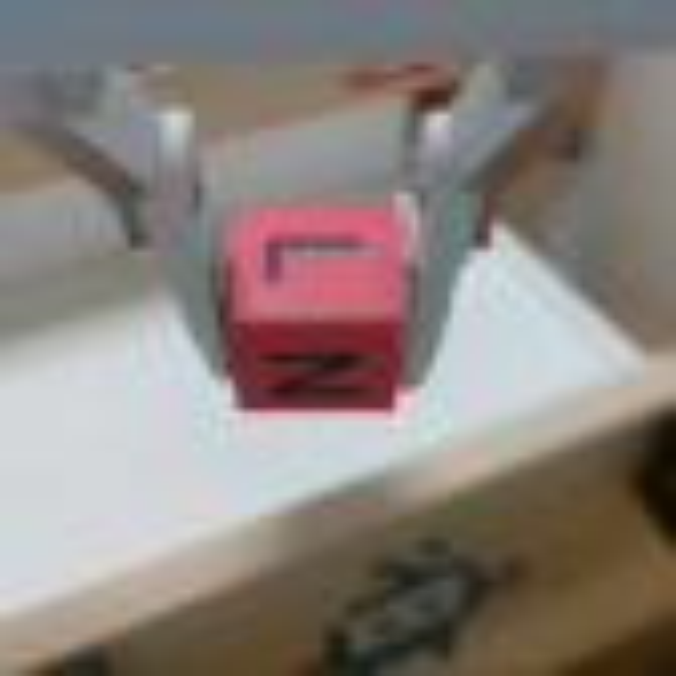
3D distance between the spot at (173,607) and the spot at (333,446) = 12.7 cm
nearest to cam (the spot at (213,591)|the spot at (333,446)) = The spot at (213,591)
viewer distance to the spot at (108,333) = 38.2 cm
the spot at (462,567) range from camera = 27.5 cm
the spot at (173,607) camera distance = 21.6 cm
